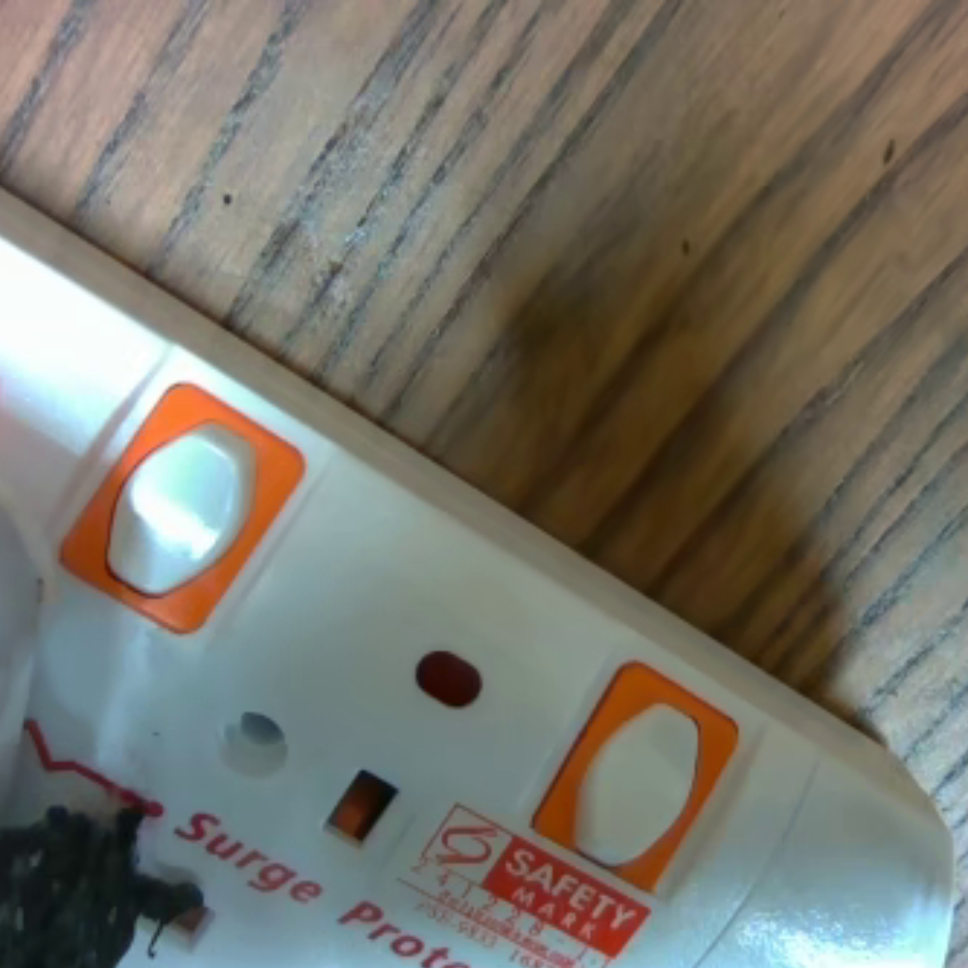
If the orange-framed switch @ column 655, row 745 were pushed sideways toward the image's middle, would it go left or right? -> left
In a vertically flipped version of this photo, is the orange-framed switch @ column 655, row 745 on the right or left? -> right
